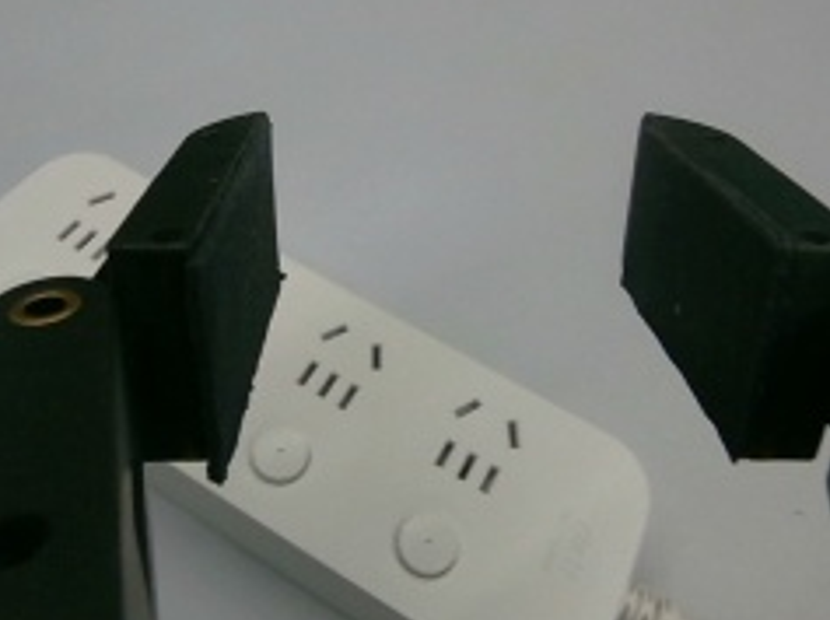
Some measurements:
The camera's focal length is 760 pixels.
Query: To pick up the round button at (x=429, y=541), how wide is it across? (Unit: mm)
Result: About 15 millimetres
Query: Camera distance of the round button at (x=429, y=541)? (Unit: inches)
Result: About 7.0 inches
